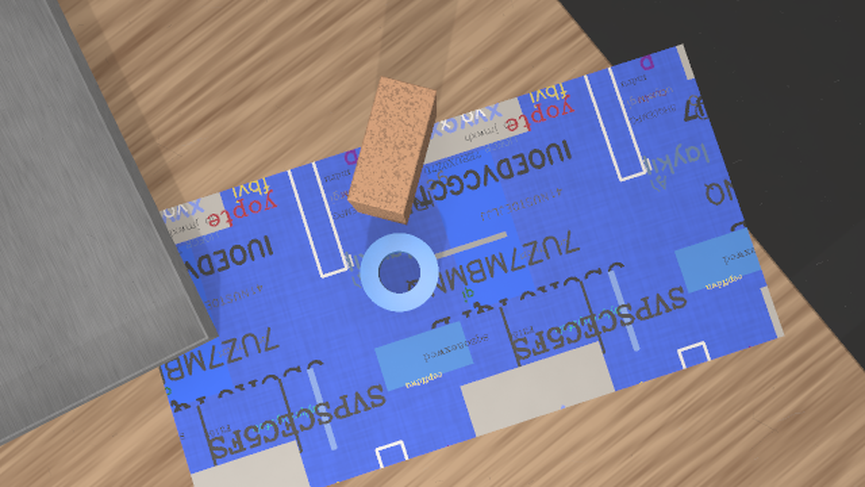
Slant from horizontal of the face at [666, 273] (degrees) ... 0
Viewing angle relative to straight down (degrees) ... 4
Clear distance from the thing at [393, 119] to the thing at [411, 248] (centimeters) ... 0.8
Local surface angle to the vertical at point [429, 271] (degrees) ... 90
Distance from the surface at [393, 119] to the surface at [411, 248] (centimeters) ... 10.8
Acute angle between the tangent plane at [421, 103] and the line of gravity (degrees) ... 90
